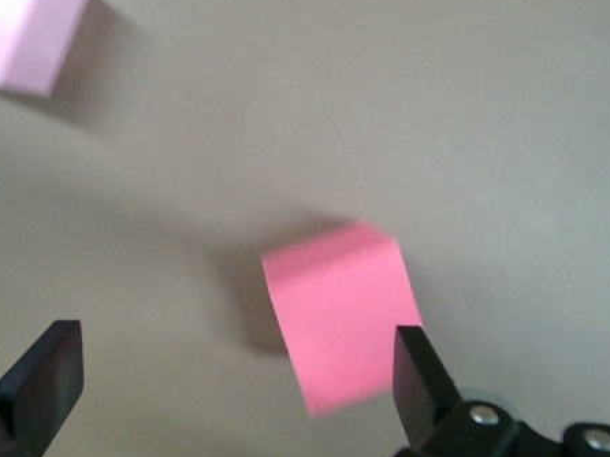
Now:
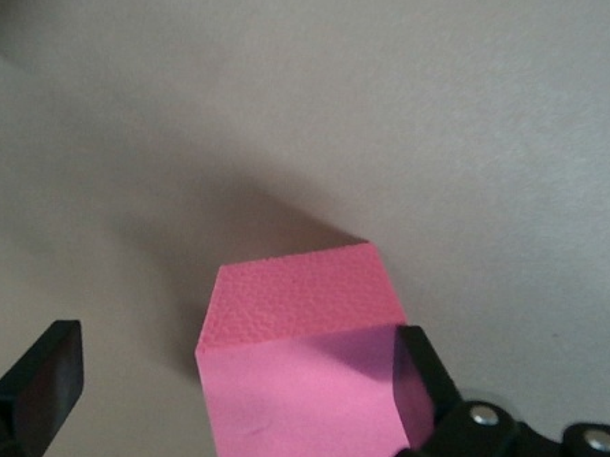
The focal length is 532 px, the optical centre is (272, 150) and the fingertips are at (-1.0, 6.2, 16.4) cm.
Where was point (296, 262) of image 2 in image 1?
[317, 248]
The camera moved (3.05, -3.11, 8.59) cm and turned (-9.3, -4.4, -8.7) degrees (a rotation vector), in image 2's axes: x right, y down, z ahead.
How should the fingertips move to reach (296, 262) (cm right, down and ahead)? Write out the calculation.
Same point in image 1: (317, 248)
Lens distortion: small
Without the rotation = (317, 248) rotated by (9.3, 4.4, 8.7) degrees = (349, 170)
Parallax in y = 170 − 262 = -92 px
Pixels from centre = 170 − 150 = 20 px
Depth = (focal length × move down − pixels from centre × move ahead) ÷ parallax = (532 × (-3.11) − 20 × 8.59) ÷ (-92) = (-1654.52 − 171.8) ÷ (-92) = -1826.32 ÷ (-92) = 19.9 cm
Right of the camera = (x − centre x) × depth ÷ focal length = (296 − 272) × 19.9 ÷ 532 = 0.9 cm
Down from the camera = (y − centre y) × depth ÷ focal length = (262 − 150) × 19.9 ÷ 532 = 4.2 cm
From the fingertips = (right, down, depth) − fingertips = (0.9, 4.2, 19.9) − (-1.0, 6.2, 16.4) = (1.9, -2.0, 3.5) cm
Between the fingers? no
